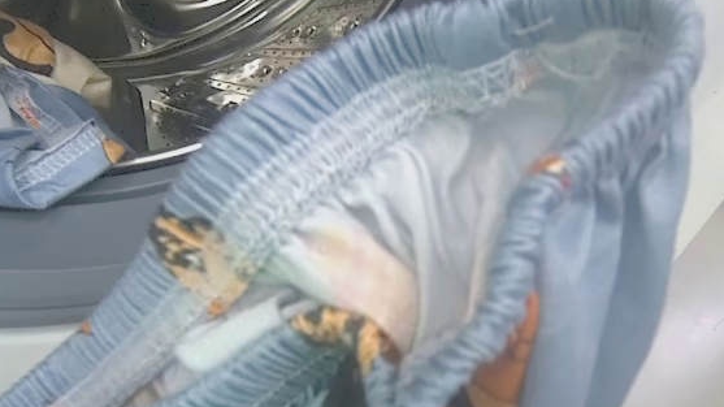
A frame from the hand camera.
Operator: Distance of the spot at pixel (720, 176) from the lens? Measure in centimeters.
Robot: 28.3 centimeters
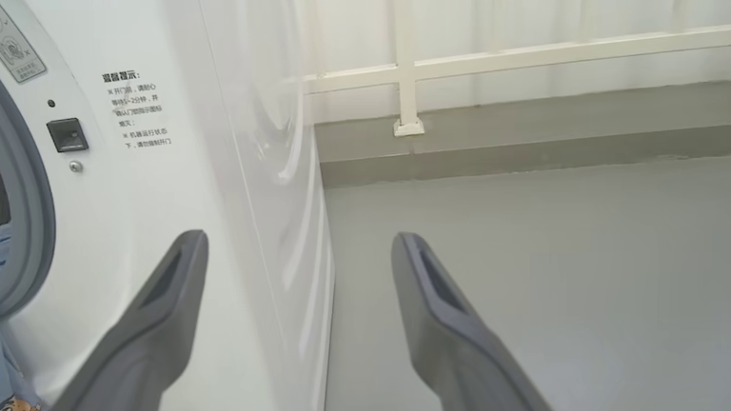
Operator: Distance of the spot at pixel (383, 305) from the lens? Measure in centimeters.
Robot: 74.7 centimeters
